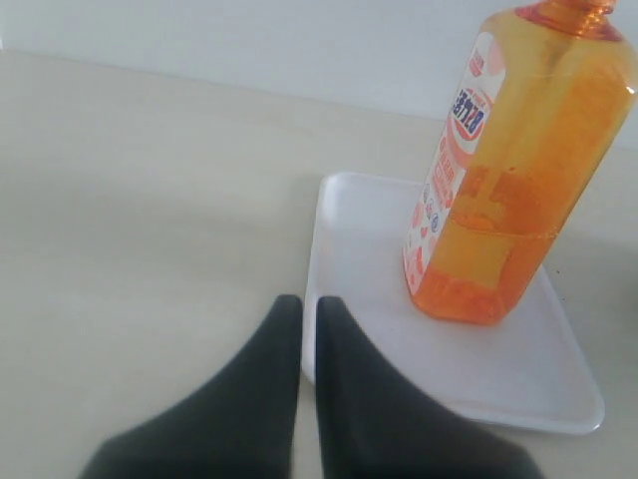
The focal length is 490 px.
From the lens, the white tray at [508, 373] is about 34.1 centimetres away.
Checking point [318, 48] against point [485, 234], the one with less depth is point [485, 234].
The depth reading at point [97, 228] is 40.9 centimetres.
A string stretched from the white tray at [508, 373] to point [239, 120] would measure 41.7 centimetres.
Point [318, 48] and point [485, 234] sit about 41.3 centimetres from each other.
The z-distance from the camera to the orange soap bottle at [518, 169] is 29.0 centimetres.
